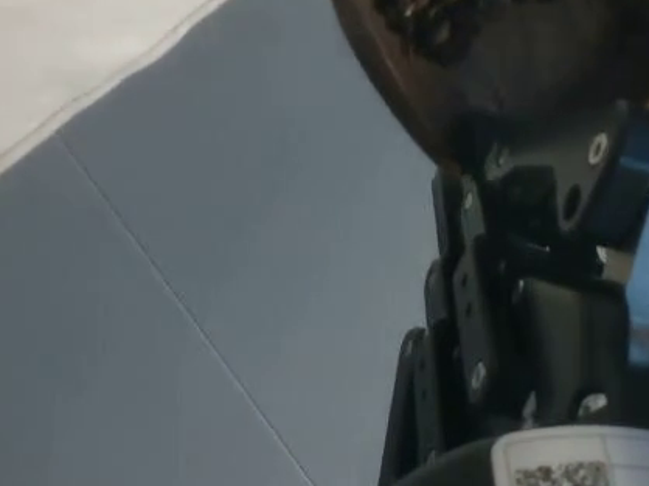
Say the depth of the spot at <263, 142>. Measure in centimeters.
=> Close to 123.2 centimeters.
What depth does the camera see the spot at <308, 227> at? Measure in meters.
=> It's 1.229 meters away.
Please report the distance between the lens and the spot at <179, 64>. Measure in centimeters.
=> 124.3 centimeters, roughly.
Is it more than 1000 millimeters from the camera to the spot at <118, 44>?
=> no
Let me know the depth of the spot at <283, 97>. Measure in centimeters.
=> I'd say 122.1 centimeters.
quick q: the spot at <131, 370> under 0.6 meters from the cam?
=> no
